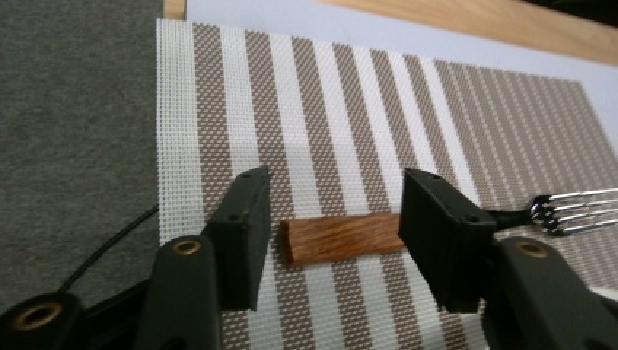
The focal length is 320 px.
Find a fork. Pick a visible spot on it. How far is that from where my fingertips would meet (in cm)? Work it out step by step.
Where the fingertips would meet: pixel (336, 196), depth ≈ 11.4 cm
Fork: pixel (572, 213), depth ≈ 18.7 cm
Forward = object depth - fingertip depth = 18.7 - 11.4 = 7.3 cm
Right of the fingertips ≈ 14.7 cm
Down from the fingertips ≈ 1.5 cm
Distance = √(forward² + right² + down²) = √(7.3² + 14.7² + 1.5²) = 16.5 cm
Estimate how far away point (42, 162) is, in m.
0.73
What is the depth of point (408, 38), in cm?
19.0
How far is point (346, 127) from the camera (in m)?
0.15
